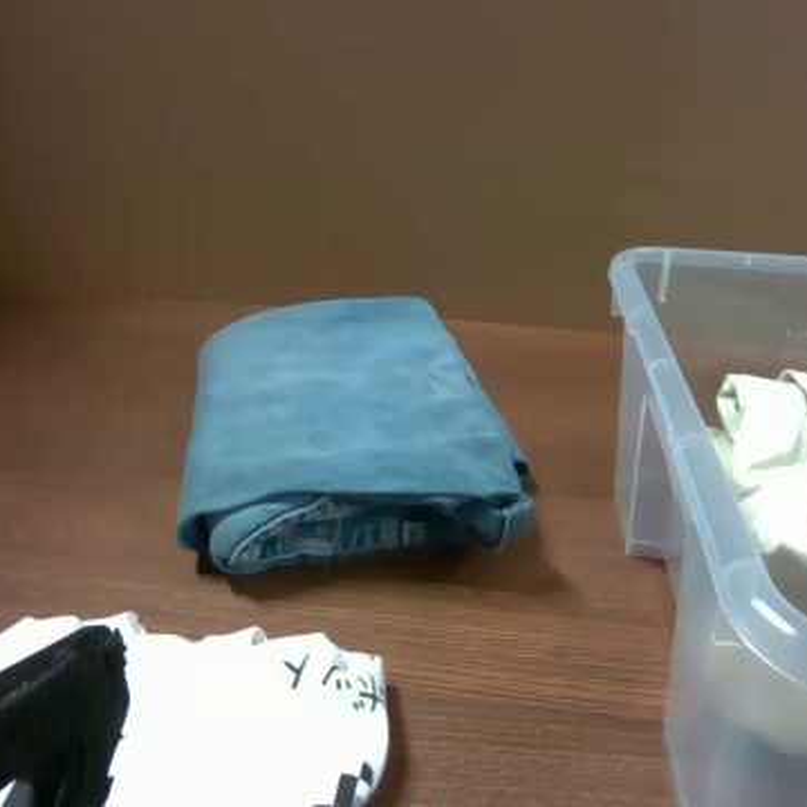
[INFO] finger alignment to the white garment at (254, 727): left: 8 centimetres, then down: 13 centimetres
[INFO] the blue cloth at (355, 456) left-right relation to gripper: left
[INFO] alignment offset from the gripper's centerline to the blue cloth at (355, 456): left: 6 centimetres, then down: 10 centimetres
